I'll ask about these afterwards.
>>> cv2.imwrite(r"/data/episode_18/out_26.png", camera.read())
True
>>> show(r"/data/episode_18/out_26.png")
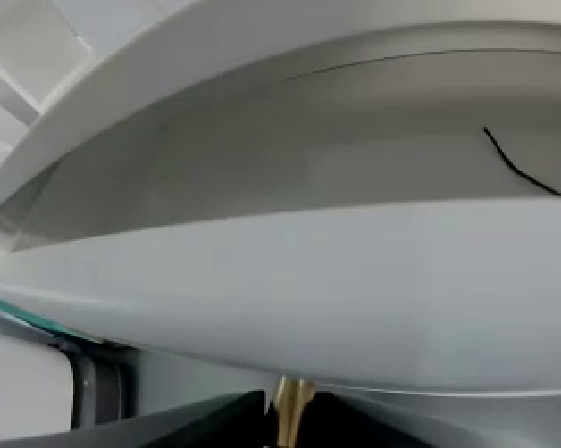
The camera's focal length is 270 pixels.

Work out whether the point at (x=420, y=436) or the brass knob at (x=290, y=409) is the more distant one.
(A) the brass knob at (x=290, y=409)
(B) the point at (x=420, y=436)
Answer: A
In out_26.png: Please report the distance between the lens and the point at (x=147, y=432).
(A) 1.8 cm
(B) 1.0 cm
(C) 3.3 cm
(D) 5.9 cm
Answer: D
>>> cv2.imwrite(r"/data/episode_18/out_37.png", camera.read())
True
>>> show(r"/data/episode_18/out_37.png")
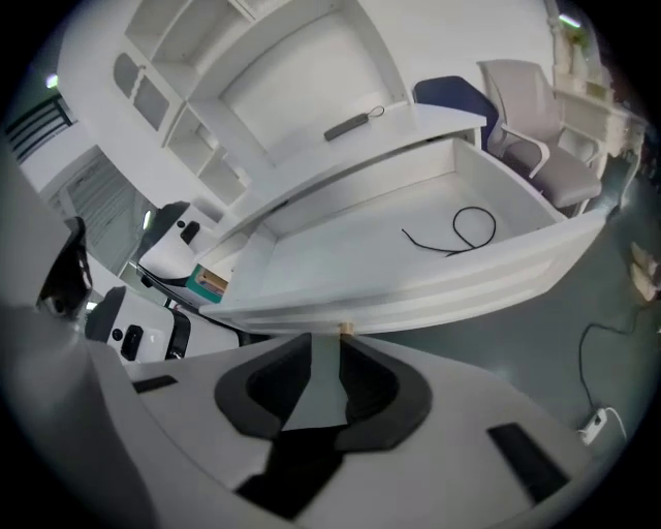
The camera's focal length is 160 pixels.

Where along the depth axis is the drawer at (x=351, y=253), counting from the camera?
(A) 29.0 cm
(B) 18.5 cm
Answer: A
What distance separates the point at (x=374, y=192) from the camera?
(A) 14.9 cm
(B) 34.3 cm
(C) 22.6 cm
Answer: B
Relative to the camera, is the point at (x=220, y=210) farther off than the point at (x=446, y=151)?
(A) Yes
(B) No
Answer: A
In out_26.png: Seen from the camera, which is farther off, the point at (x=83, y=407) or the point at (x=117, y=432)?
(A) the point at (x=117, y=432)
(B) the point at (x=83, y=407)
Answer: B
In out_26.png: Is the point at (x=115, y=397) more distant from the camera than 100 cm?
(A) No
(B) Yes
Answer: A
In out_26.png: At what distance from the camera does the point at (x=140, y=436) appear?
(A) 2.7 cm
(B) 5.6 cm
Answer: B
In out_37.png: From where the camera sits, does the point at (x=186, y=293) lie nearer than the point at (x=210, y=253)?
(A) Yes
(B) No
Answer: B
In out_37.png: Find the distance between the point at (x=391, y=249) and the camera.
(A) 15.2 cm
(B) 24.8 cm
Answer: B
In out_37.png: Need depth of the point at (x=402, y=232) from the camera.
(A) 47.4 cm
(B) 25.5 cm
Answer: B
